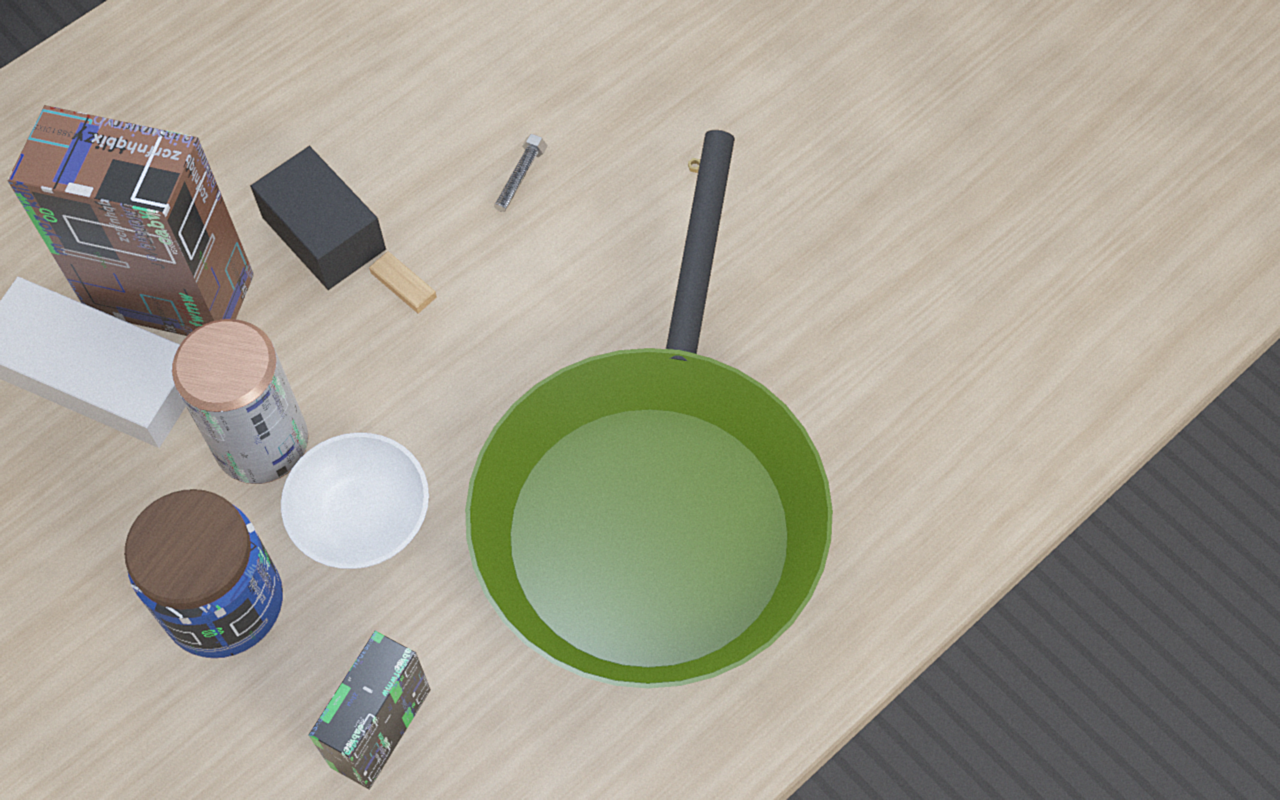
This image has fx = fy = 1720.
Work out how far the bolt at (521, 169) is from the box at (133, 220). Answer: Around 0.305 meters, point to point.
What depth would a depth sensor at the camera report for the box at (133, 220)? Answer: About 1.094 meters.
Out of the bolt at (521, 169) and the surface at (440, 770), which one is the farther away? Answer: The bolt at (521, 169) is farther.
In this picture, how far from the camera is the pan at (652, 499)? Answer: I'd say 1.172 meters.
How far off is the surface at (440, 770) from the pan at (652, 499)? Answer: 0.229 meters
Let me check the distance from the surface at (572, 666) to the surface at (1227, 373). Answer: The distance is about 0.512 meters.
